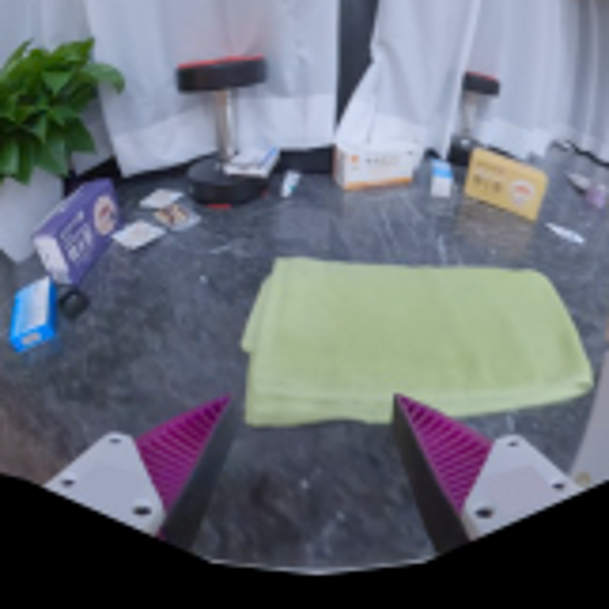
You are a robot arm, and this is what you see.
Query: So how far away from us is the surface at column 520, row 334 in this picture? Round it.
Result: 32 cm.
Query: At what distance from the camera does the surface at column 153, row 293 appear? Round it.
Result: 41 cm.
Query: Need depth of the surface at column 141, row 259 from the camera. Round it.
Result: 46 cm.
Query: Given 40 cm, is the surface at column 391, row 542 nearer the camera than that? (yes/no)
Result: Yes.
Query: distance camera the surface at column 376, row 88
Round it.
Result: 56 cm.
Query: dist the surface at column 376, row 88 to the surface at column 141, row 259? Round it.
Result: 55 cm.
